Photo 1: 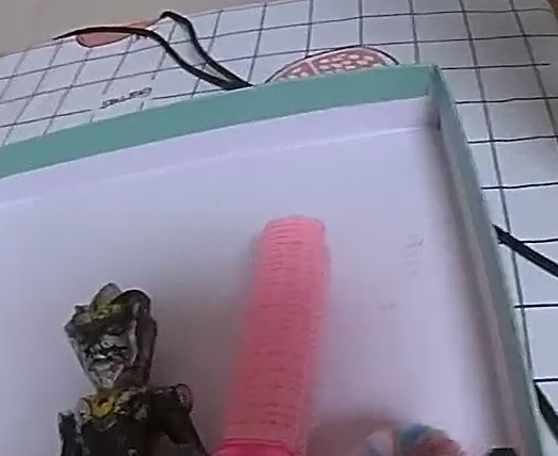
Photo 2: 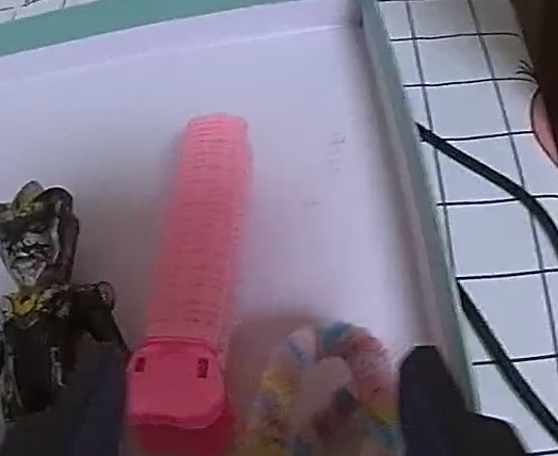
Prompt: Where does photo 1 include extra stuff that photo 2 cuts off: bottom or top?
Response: Top

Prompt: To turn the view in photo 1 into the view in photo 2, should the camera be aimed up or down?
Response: Down

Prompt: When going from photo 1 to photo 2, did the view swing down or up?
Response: Down

